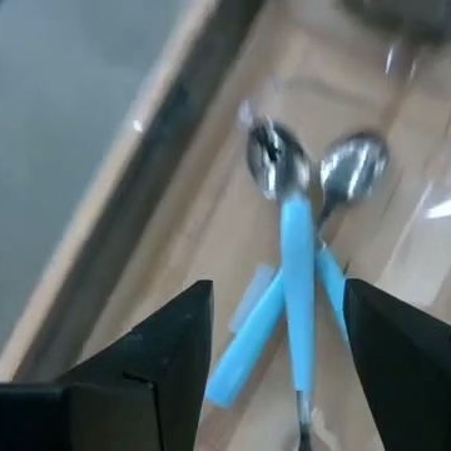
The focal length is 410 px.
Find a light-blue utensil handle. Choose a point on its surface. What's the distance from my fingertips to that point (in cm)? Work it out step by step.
Where the fingertips would meet: pixel (283, 299), depth ≈ 11.0 cm
Light-blue utensil handle: pixel (297, 231), depth ≈ 18.9 cm
Forward = object depth - fingertip depth = 18.9 - 11.0 = 7.9 cm
Right of the fingertips ≈ 1.4 cm
Down from the fingertips ≈ -1.8 cm
Straight-line distance = √(forward² + right² + down²) = √(7.9² + 1.4² + (-1.8)²) = 8.2 cm
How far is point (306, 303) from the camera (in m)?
0.186
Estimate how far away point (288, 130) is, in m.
0.209
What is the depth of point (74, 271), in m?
0.199
